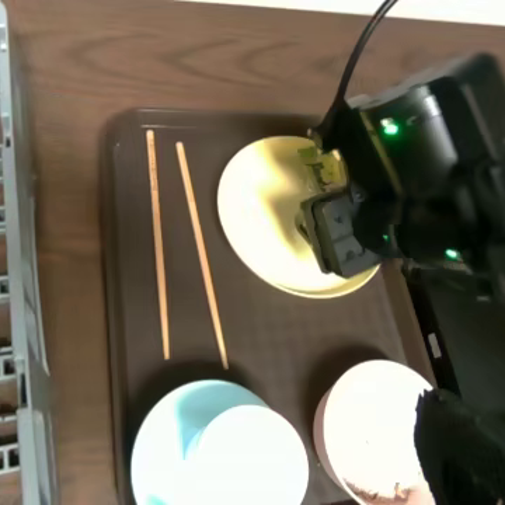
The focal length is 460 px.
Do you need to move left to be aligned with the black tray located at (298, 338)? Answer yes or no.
no
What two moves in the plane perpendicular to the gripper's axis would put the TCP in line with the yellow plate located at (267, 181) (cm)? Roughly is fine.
right 7 cm, down 7 cm
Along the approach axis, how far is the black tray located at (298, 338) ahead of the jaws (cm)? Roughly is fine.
28 cm
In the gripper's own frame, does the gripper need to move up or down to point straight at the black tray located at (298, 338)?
down
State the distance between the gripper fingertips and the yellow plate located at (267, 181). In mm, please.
416 mm
